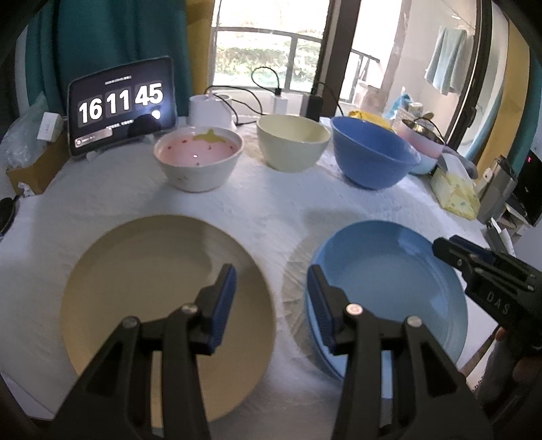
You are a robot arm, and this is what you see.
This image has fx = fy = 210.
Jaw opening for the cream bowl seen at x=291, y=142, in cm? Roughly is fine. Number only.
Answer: 10
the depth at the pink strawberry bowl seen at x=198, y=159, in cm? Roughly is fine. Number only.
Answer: 30
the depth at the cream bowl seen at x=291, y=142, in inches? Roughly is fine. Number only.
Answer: 10
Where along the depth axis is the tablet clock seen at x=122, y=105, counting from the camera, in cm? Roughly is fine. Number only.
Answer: 29
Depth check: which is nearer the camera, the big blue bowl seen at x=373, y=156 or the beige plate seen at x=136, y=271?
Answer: beige plate
